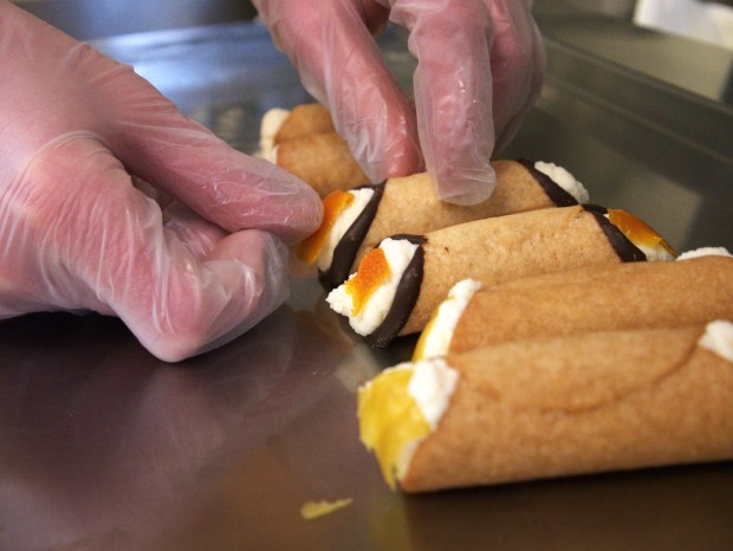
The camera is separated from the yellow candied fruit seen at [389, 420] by 23 cm.
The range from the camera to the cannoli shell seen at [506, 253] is 29 cm.
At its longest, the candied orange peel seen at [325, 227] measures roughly 2 cm.
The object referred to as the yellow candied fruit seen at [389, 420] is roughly 2 cm long.
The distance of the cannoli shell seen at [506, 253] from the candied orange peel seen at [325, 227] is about 5 cm.
